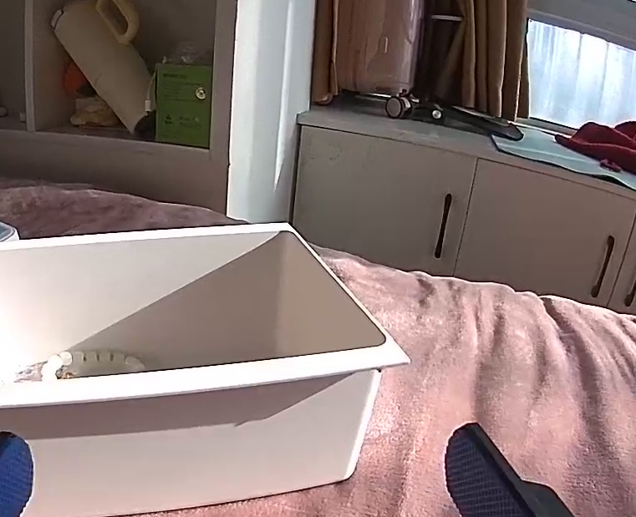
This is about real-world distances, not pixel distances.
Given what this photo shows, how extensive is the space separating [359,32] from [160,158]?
60.3cm

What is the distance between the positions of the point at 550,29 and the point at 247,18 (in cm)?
113.9

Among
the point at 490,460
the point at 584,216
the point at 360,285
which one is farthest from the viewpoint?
the point at 584,216

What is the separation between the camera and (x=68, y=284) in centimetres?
33.3

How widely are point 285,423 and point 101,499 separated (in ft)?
0.34

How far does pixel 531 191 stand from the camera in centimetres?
93.7

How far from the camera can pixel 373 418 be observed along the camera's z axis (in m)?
0.34

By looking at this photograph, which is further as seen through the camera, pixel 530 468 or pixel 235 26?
pixel 235 26

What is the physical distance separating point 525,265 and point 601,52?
34.88 inches

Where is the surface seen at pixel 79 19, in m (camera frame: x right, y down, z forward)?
(-0.377, -0.403, 0.717)

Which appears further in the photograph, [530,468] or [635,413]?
[635,413]

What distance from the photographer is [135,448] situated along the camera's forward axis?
0.720 ft

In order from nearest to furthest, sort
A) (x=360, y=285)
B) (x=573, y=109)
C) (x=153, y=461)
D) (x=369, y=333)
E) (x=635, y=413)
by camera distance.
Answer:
(x=153, y=461)
(x=369, y=333)
(x=635, y=413)
(x=360, y=285)
(x=573, y=109)

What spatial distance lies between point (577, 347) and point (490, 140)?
0.69 metres

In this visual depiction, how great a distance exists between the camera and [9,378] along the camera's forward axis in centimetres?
32.4

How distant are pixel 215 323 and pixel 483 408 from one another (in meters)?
0.21

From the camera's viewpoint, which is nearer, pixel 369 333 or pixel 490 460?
pixel 490 460

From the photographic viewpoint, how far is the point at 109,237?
1.108ft

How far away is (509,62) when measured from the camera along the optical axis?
1.25m

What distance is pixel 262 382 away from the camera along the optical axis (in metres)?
0.21

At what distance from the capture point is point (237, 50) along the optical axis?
0.65 meters

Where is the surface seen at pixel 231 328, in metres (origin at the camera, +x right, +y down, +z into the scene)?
(-0.067, 0.055, 0.393)

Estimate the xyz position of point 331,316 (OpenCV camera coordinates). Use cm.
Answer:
(0.9, 3.6, 31.9)
